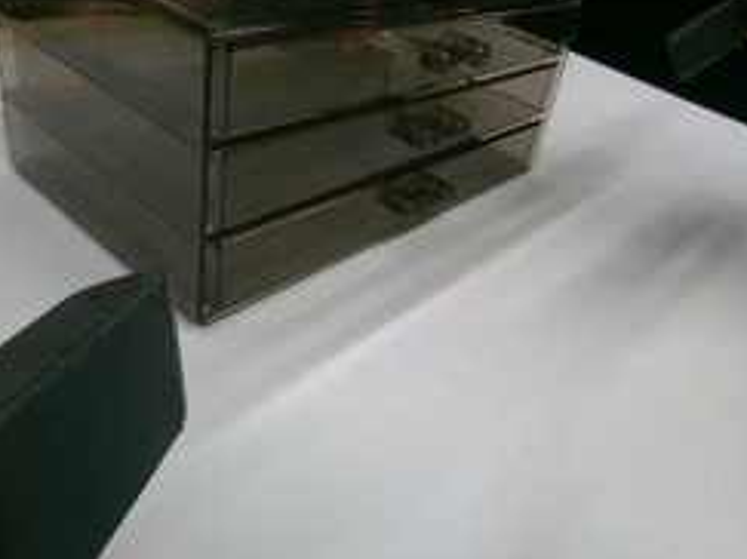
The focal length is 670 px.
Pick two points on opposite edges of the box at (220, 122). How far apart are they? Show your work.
Physical size ≈ 25.7 cm
Opposite edges: (5, 113), (539, 137)
Size in the image = √((539 - 5)² + (137 - 113)²) = 535 px
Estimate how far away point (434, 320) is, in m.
0.267
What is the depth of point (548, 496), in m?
0.209
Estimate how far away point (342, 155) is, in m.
0.252
